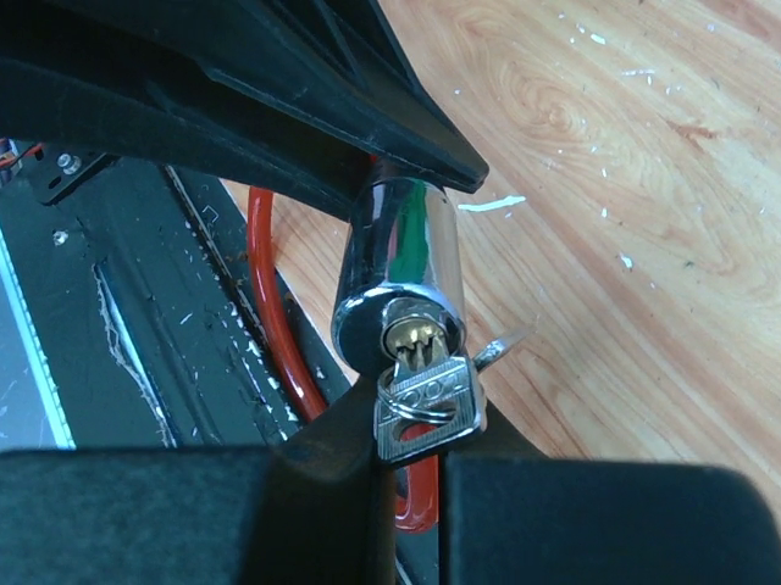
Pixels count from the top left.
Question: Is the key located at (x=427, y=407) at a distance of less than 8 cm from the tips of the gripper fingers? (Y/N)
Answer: Y.

